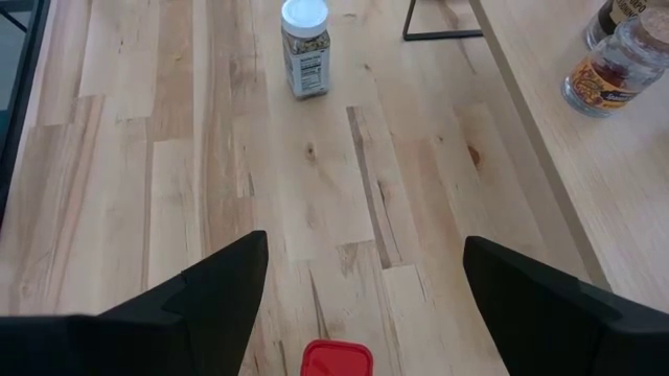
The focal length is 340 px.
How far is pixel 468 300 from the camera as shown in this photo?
0.326 metres

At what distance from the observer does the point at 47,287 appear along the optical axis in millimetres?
311

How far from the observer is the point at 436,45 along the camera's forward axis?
45.8 centimetres

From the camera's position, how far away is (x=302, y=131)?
0.393 meters

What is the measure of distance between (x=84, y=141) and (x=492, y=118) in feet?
1.558

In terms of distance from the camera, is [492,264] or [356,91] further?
[356,91]

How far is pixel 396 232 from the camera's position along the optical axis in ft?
1.147

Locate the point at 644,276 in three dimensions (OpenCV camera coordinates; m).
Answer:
(0.178, 0.049, 0.193)

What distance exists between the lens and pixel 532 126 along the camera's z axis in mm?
236

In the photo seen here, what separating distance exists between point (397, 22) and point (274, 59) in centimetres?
18.2

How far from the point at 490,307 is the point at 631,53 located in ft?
0.667

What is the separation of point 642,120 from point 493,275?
24.2 centimetres

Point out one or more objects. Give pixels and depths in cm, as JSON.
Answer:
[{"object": "box", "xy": [337, 358], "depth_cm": 22.6}]

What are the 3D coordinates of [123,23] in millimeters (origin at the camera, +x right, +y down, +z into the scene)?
(-281, -222, 445)

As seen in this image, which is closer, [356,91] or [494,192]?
[494,192]

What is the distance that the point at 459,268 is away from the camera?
0.338 m

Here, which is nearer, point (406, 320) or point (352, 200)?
point (406, 320)

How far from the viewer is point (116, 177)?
0.358 meters
